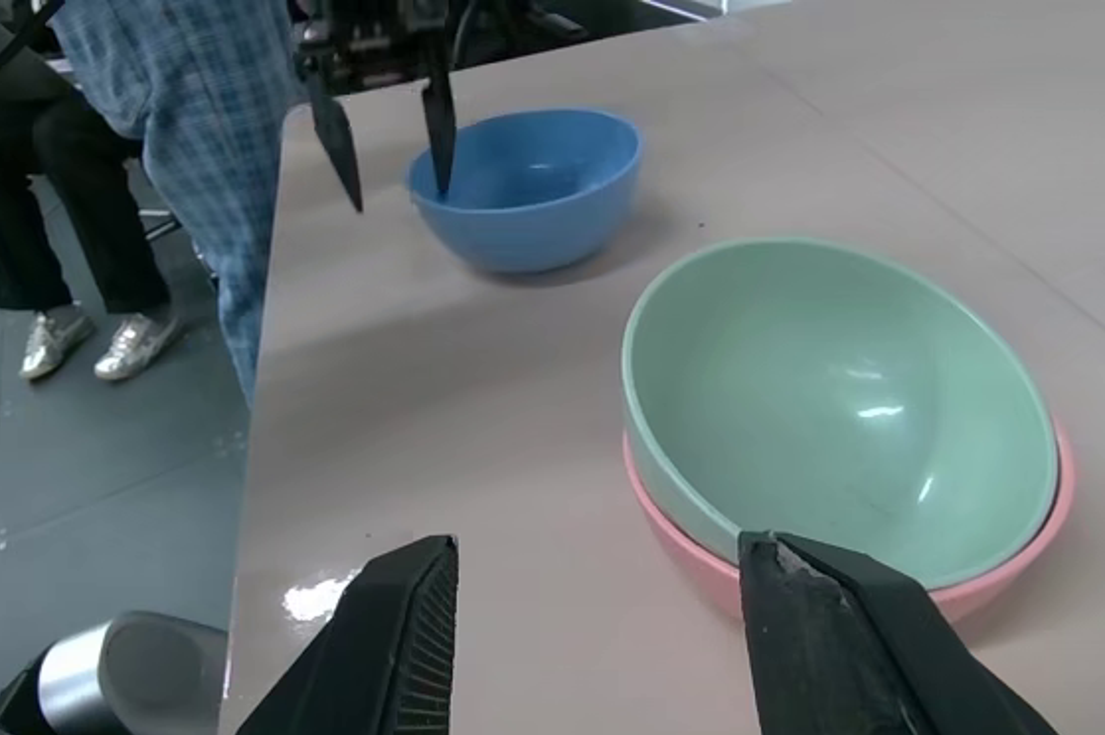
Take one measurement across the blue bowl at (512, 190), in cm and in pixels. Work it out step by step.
Real size ≈ 12.1 cm
Endpoints: (412, 190), (633, 190)
Apparent size = 633 - 412 = 221 px
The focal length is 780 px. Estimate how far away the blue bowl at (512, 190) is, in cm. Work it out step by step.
Depth = focal length · real size / apparent size = 780 · 12.1 / 221 = 42.7 cm
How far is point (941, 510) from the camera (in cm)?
24.7
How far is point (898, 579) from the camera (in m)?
0.07
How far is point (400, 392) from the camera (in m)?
0.39
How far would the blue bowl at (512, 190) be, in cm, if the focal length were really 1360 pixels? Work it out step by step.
Depth = focal length · real size / apparent size = 1360 · 12.1 / 221 = 74.5 cm
